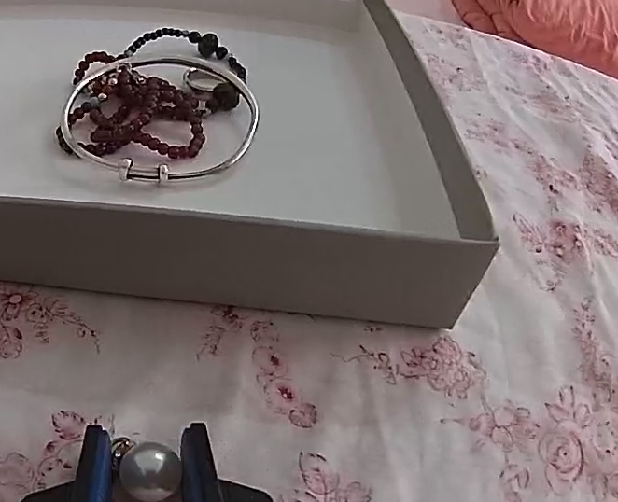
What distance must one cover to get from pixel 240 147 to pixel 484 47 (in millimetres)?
223

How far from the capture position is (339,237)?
0.135 meters

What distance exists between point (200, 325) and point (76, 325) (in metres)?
0.033

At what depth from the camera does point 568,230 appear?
218mm

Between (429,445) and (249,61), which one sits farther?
(249,61)

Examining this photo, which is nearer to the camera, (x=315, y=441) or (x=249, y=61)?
(x=315, y=441)

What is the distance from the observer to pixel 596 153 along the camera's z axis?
26.5 centimetres

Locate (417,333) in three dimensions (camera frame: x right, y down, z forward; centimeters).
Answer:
(3.2, 2.3, 16.3)

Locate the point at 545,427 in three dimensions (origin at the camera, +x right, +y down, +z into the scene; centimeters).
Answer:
(7.1, 4.7, 15.1)

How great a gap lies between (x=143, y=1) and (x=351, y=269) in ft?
0.701

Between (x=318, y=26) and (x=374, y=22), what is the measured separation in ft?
0.121

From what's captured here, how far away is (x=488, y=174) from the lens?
232mm

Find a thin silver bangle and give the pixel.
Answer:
[162, 133]

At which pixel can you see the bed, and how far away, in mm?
(615, 441), 152 mm

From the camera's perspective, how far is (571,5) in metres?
0.951

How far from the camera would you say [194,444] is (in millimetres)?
105

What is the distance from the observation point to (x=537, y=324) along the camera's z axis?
0.178 m

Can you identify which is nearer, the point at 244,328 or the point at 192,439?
the point at 192,439

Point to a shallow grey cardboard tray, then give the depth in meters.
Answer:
(55, 255), 0.134 meters

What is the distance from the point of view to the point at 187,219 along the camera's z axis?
0.421 feet
